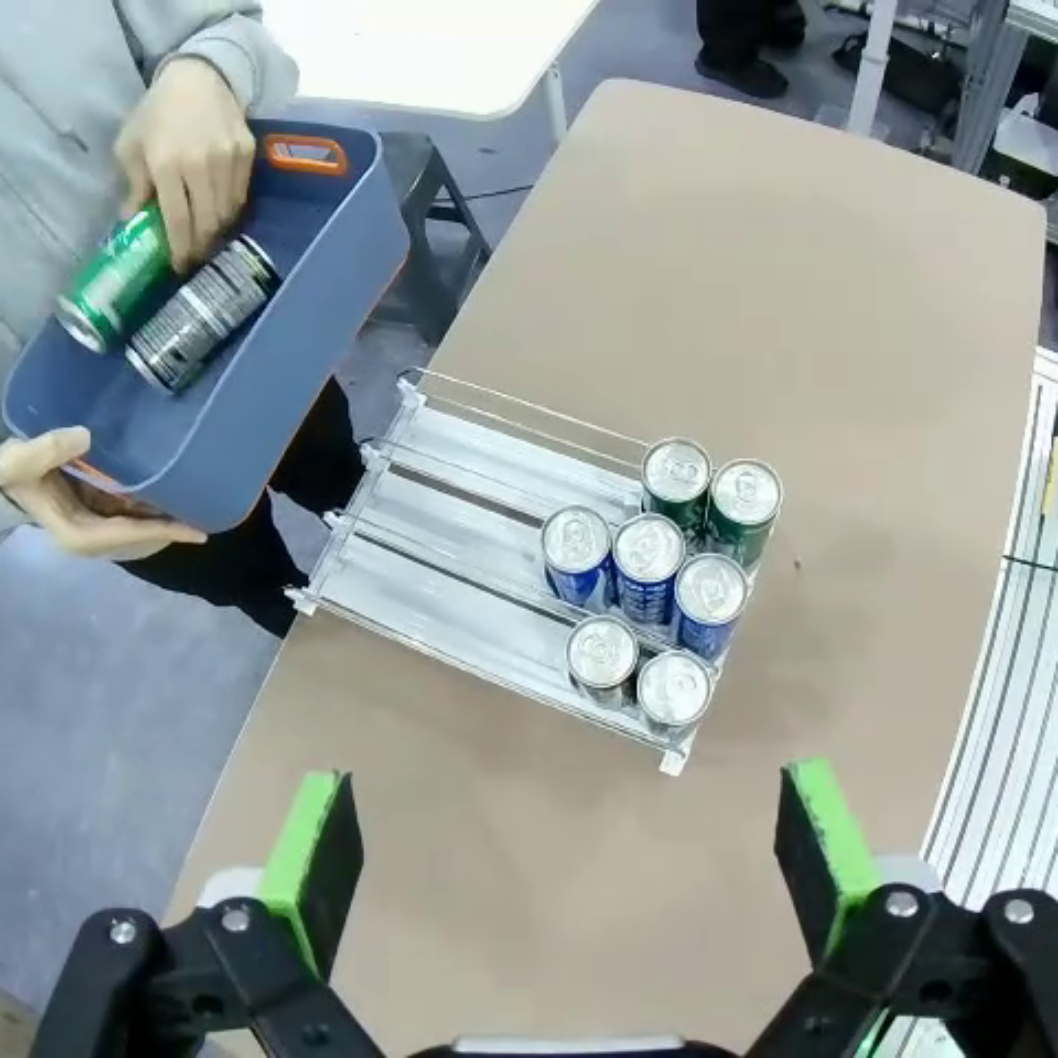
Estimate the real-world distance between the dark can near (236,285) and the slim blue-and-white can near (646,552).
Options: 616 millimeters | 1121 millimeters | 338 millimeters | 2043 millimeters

338 millimeters

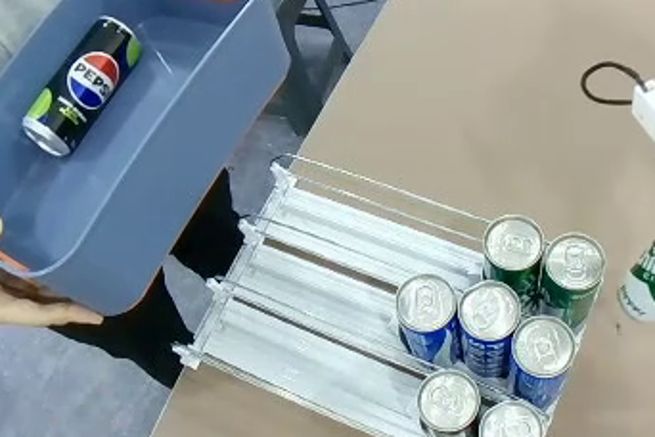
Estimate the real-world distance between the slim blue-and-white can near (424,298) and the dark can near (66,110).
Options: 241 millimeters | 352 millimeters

352 millimeters

